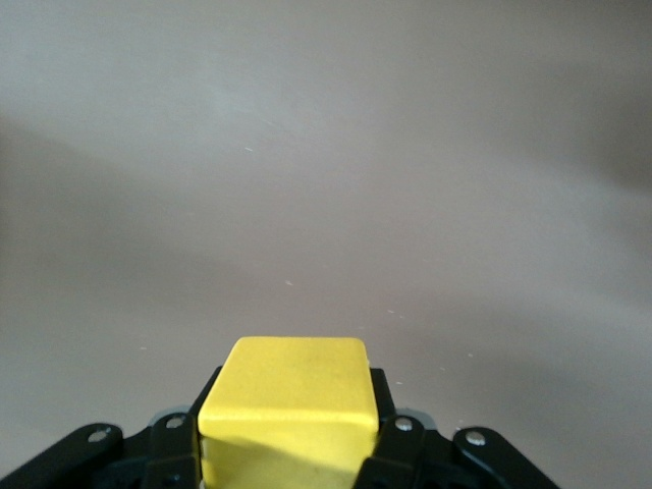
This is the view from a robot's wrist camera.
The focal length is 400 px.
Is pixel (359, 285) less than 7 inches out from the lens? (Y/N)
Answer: N
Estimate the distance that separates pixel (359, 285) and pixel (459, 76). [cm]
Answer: around 22.2 centimetres
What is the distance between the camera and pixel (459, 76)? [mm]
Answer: around 365 millimetres
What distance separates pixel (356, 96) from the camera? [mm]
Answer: around 382 millimetres
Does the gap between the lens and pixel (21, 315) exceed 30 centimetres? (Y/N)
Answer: Y
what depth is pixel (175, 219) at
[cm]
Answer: around 42.8 centimetres
